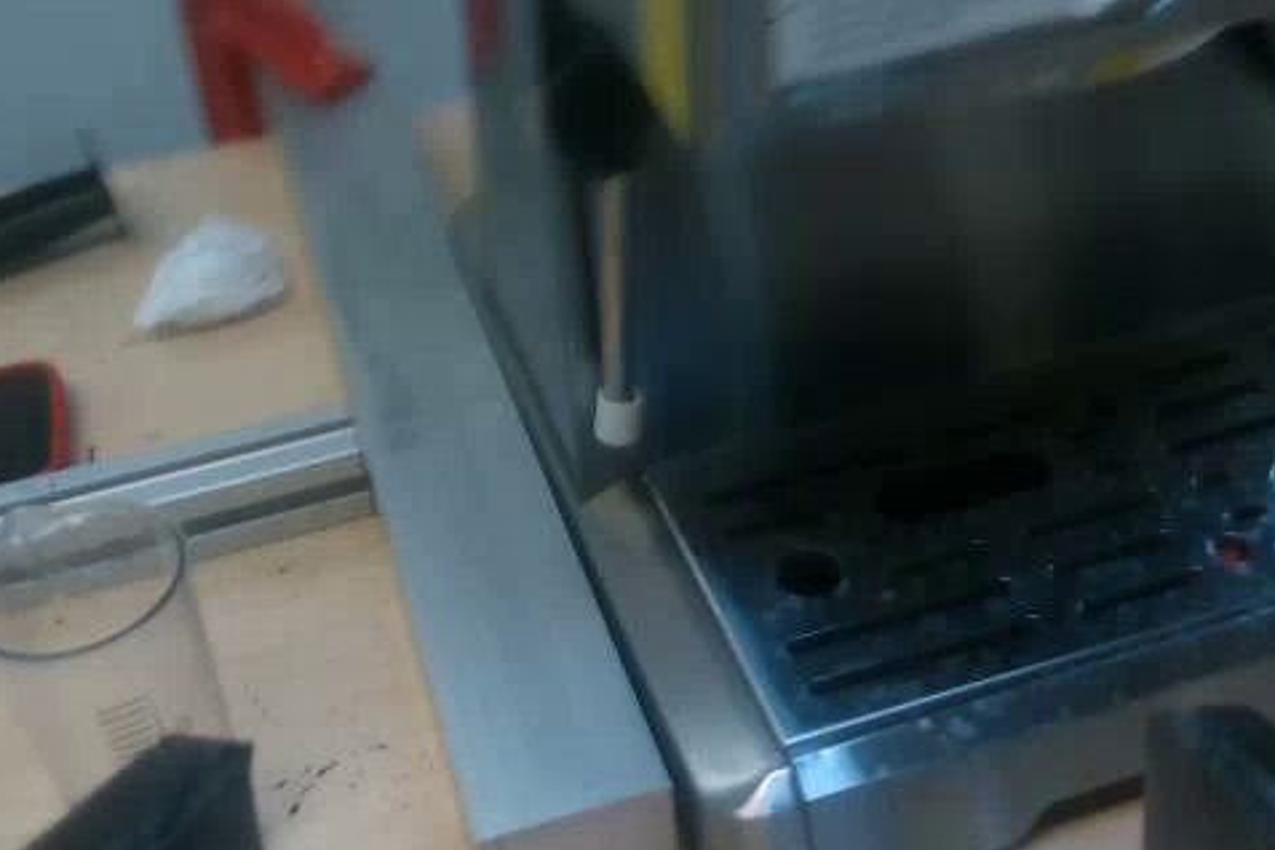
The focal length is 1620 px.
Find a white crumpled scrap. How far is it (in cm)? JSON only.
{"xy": [212, 276], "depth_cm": 64.3}
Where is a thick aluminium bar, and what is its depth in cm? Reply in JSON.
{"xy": [493, 672], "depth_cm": 43.6}
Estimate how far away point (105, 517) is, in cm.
40.4
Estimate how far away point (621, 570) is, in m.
0.458
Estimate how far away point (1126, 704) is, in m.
0.415
